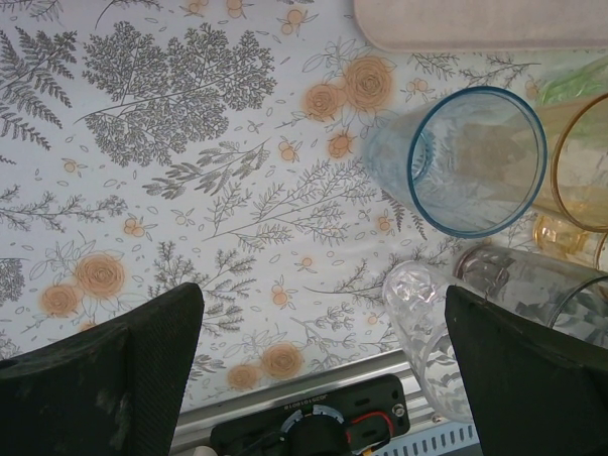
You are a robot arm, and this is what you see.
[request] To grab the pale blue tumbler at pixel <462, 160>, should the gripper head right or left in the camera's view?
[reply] Right.
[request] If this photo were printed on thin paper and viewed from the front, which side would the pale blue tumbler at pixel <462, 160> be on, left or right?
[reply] Right.
